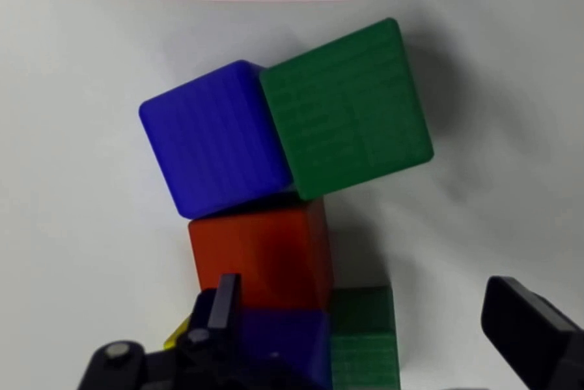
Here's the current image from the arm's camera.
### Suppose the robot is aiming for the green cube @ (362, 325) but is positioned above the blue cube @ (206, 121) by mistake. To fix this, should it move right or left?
Right.

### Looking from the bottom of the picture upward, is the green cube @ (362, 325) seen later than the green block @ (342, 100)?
No.

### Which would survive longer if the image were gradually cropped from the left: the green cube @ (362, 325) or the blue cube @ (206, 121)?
The green cube.

